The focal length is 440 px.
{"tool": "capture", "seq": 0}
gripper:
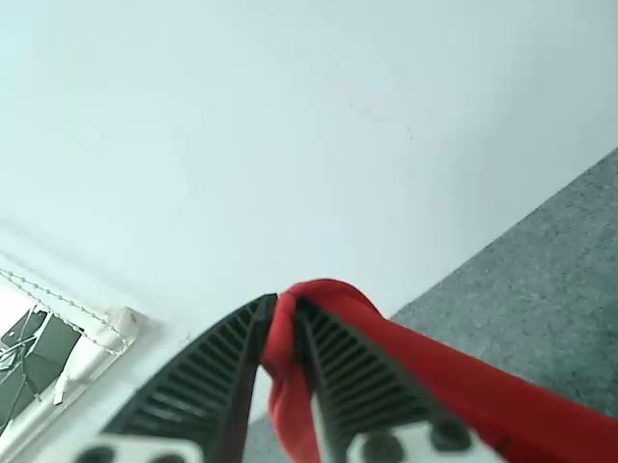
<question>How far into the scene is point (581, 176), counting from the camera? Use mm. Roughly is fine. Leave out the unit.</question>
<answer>456</answer>
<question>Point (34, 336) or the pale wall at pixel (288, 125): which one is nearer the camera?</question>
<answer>pale wall at pixel (288, 125)</answer>
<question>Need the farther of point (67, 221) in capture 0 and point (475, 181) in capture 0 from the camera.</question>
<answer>point (475, 181) in capture 0</answer>
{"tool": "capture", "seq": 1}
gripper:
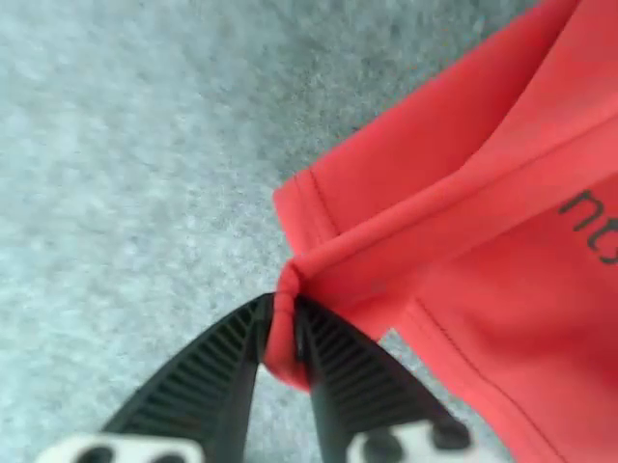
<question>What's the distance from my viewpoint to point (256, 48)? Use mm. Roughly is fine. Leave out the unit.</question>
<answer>153</answer>
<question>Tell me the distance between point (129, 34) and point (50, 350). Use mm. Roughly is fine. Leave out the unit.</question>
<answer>143</answer>
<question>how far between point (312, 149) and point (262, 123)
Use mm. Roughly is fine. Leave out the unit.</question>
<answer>20</answer>
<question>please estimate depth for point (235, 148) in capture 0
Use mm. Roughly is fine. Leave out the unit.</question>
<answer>398</answer>
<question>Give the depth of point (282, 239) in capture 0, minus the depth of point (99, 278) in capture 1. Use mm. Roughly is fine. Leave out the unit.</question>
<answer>283</answer>
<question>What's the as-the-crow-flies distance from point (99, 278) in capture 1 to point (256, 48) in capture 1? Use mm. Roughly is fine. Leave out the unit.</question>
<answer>113</answer>
